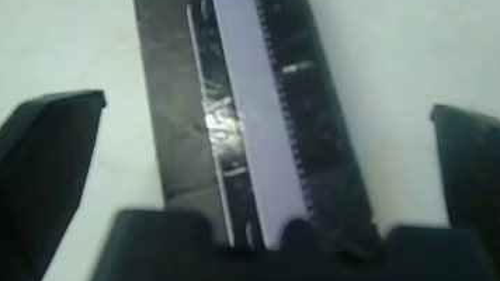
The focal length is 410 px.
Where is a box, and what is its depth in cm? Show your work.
Pixel: (254, 152)
Edges: (154, 142), (333, 93)
Size in pixels = sqrt((333 - 154)**2 + (142 - 93)**2) = 186 px
Real size ~ 5.4 cm
Distance = focal length * real size / size in pixels = 410 * 5.4 / 186 = 11.9 cm
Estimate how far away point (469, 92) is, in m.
0.142
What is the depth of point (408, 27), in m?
0.151
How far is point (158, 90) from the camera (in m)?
0.125
